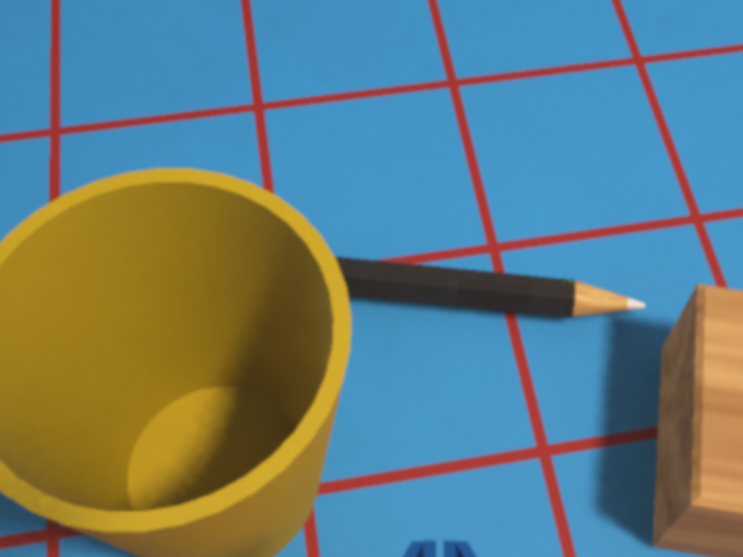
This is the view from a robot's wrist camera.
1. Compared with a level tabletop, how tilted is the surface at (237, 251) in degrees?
about 82°
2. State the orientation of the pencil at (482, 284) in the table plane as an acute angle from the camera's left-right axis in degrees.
about 7°
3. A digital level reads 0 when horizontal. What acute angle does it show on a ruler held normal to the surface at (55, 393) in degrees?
about 8°
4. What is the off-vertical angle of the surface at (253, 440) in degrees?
about 90°
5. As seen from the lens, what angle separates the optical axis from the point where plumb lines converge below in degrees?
about 29°
